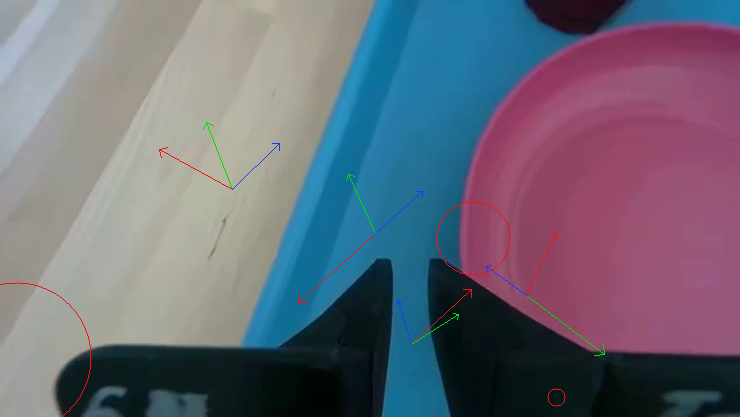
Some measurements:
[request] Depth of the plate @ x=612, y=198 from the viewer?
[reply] About 20.4 centimeters
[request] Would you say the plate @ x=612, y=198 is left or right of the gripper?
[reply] Right
